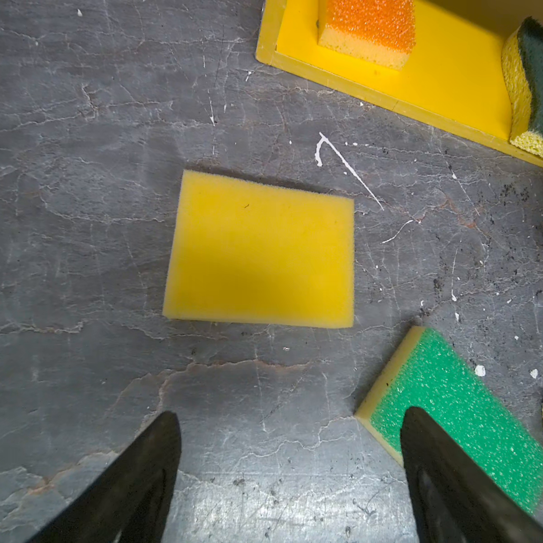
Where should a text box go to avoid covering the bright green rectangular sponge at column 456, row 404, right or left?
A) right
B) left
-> B
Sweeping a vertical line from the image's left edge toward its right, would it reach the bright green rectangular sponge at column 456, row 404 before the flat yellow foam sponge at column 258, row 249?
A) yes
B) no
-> B
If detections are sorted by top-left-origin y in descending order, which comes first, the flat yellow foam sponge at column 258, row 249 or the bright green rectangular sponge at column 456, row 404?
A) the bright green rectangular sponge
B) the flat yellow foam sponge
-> A
